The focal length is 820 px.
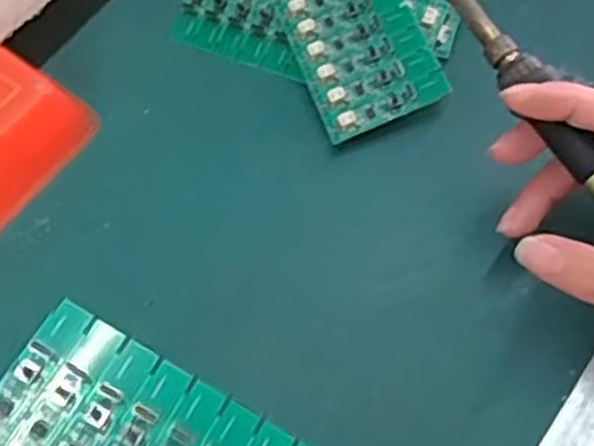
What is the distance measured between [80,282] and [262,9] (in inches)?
6.61

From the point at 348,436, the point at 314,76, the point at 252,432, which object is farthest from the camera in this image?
the point at 314,76

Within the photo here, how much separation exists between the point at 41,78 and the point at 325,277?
0.168 m

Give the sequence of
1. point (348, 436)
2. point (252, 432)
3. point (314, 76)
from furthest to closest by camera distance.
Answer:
point (314, 76) → point (348, 436) → point (252, 432)

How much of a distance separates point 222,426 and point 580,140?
16.9 centimetres

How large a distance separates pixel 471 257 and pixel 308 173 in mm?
91

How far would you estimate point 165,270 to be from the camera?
1.313 ft

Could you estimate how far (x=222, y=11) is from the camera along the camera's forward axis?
43.9cm

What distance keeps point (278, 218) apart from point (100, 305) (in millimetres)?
93

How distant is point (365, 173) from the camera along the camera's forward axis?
1.324 feet

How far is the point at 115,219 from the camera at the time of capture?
0.410 metres

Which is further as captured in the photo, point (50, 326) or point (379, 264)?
point (379, 264)

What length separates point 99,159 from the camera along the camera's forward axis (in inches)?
16.62

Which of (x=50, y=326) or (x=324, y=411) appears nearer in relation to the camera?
(x=50, y=326)

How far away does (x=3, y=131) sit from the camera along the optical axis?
0.393 m

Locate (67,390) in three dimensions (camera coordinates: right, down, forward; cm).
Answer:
(-7.9, 5.8, 29.5)

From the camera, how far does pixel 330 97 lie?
404 millimetres

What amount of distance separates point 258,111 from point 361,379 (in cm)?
14.7

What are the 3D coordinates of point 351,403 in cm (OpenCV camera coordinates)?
(2.5, 8.0, 37.2)

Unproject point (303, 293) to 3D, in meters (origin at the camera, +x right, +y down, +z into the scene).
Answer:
(0.004, 0.033, 0.392)

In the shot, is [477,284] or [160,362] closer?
[160,362]

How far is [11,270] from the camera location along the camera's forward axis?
1.330 ft

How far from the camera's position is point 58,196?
418mm
